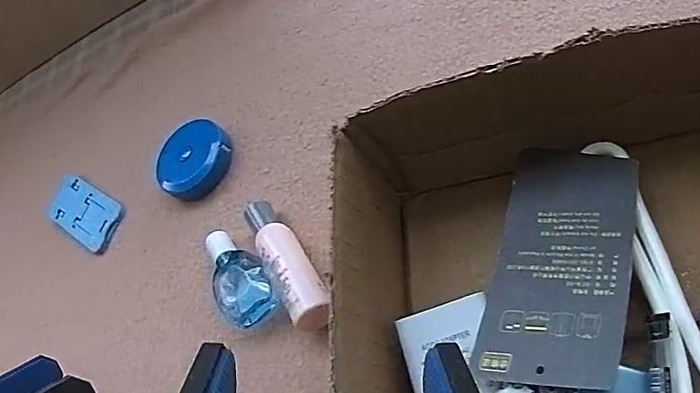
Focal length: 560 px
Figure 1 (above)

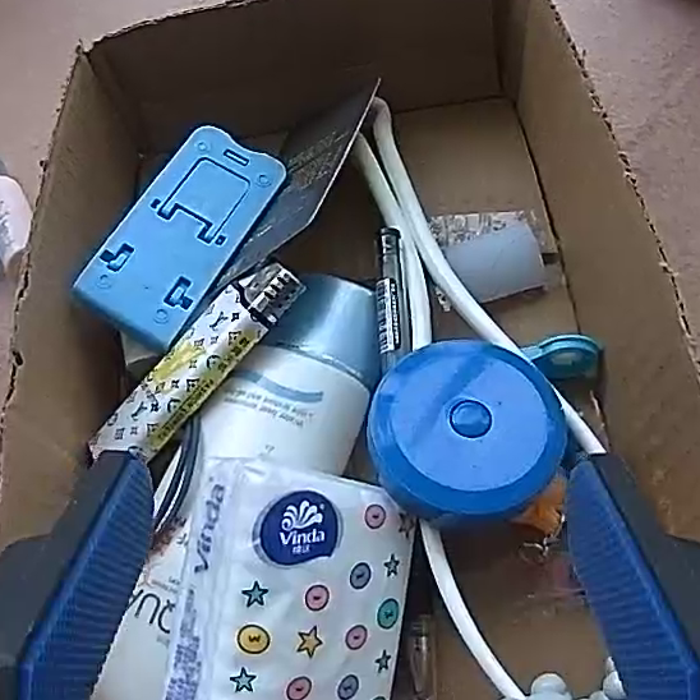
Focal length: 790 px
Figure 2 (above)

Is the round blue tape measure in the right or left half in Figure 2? right
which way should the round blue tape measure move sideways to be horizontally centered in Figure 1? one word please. right
